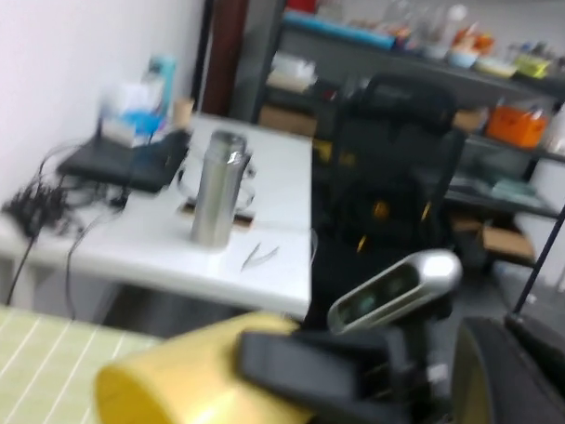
[request] How far into the scene is the steel flask at (217, 190), counting from the camera? Answer in feet. Answer in a sentence.
[reply] The camera is 3.4 feet from the steel flask at (217, 190).
[request] I want to know how far the steel flask at (217, 190) is from point (500, 125). Answer in feet. Tell me briefly.
[reply] About 6.5 feet, straight-line.
[request] What's the range from the camera to point (500, 125)? Answer in feet. Tell me briefly.
[reply] Around 8.7 feet.
[request] With point (220, 189) as zero, what's the depth of point (529, 68)? Answer in feet. Tell me briefly.
[reply] 5.3 feet, approximately.
